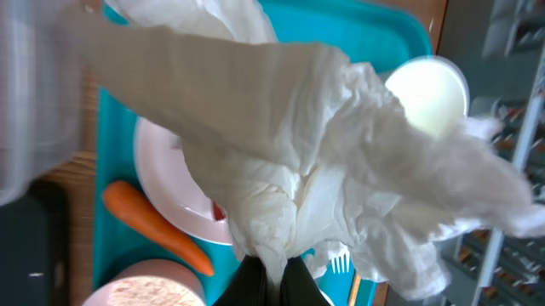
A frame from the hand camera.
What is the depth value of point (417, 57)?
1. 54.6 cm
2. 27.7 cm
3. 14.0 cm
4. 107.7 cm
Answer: 2. 27.7 cm
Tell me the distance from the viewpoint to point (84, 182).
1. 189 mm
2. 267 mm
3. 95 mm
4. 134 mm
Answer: 2. 267 mm
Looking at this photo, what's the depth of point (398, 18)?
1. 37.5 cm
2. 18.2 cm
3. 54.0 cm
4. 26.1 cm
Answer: 4. 26.1 cm
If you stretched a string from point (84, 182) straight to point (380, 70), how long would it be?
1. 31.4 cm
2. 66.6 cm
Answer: 1. 31.4 cm
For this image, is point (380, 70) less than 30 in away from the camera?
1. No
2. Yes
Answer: 2. Yes
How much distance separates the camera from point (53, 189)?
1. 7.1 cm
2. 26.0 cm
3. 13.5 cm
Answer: 2. 26.0 cm
